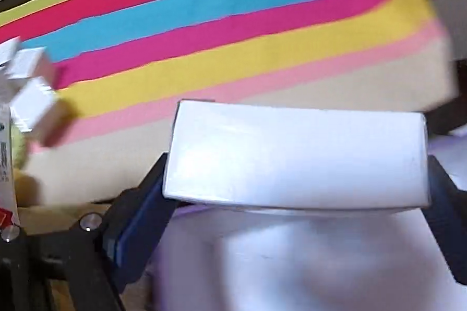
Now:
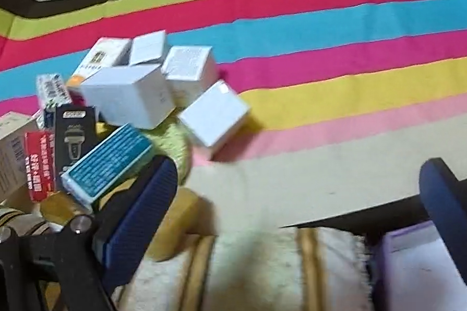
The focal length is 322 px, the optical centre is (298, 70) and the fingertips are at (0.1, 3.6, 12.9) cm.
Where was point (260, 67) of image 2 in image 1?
[94, 59]
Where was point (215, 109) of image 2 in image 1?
[32, 102]
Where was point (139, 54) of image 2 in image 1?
out of view
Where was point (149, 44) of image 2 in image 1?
[4, 49]
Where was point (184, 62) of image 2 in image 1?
[24, 62]
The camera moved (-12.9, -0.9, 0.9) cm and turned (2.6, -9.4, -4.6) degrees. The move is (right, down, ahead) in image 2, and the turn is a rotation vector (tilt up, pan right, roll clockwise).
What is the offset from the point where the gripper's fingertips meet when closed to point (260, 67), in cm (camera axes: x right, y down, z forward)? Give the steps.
Match in image 1: (94, 59)
Lens distortion: too large to triangulate
Depth by eye ≈ 30.9 cm
Right of the camera = (x - centre x) * depth / focal length = (260 - 298) * 30.9 / 322 = -3.6 cm
Down from the camera = (y - centre y) * depth / focal length = (67 - 70) * 30.9 / 322 = -0.3 cm
Offset = (right, down, depth) - fingertips = (-3.6, -0.3, 30.9) - (0.1, 3.6, 12.9) = (-3.7, -3.9, 18.0) cm
If I closed now, would that point be between the fingertips? no
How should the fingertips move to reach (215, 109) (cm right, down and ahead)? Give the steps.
Match in image 1: (32, 102)
Lens distortion: too large to triangulate
Depth by eye ≈ 22.9 cm
Right of the camera ≈ -6.0 cm
Down from the camera ≈ 2.9 cm
Offset = (right, down, depth) - fingertips = (-6.0, 2.9, 22.9) - (0.1, 3.6, 12.9) = (-6.1, -0.7, 10.0) cm
If I closed now, would that point be between the fingertips? no
